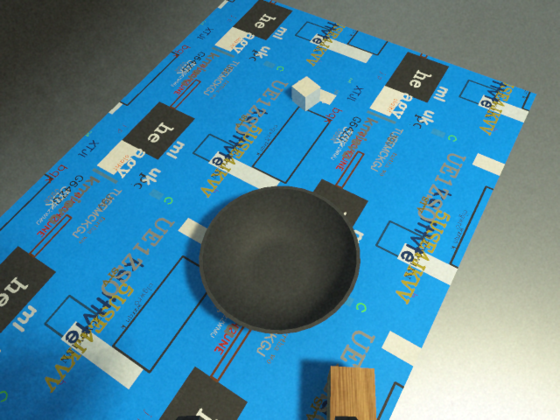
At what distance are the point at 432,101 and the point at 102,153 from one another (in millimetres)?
367

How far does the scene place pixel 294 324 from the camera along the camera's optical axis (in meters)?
0.357

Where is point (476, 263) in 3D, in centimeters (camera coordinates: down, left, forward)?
(4.8, -17.7, 40.1)

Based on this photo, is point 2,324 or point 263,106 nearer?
point 2,324

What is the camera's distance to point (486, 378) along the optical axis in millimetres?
353

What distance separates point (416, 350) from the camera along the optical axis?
36.5 cm

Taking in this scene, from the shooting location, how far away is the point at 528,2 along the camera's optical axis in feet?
1.897

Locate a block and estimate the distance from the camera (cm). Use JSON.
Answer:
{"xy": [351, 393], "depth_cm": 30.6}

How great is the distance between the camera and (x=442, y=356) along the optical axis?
0.362m

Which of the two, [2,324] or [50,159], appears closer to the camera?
[2,324]

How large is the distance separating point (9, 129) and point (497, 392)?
1.815 ft

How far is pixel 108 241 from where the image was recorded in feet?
1.399

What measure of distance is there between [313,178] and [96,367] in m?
0.261

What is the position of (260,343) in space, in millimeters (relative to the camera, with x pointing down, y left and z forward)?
(112, 16, 373)

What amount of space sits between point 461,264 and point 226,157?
0.254 metres

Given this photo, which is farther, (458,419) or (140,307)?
(140,307)

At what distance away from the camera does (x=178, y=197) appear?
44.8cm

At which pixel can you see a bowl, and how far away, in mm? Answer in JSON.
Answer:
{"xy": [279, 260], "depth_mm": 405}

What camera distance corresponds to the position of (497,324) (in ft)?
1.226

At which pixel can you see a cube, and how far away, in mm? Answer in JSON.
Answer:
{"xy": [305, 94], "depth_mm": 482}
